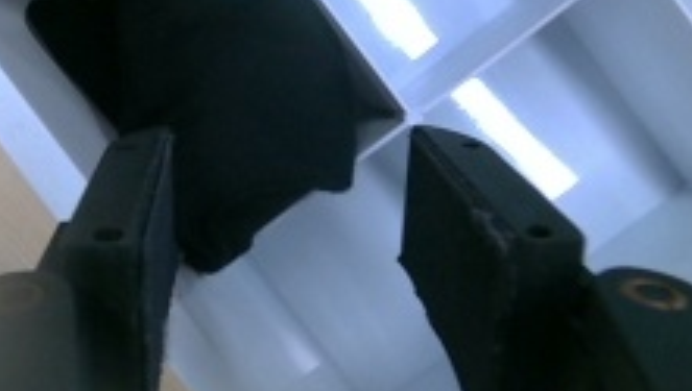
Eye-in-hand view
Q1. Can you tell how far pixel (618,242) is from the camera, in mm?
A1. about 213 mm

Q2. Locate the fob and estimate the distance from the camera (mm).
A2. not visible

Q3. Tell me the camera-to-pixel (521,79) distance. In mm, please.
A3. about 207 mm

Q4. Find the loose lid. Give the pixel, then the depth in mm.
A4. no loose lid visible

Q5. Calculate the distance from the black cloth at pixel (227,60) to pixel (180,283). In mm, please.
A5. about 46 mm

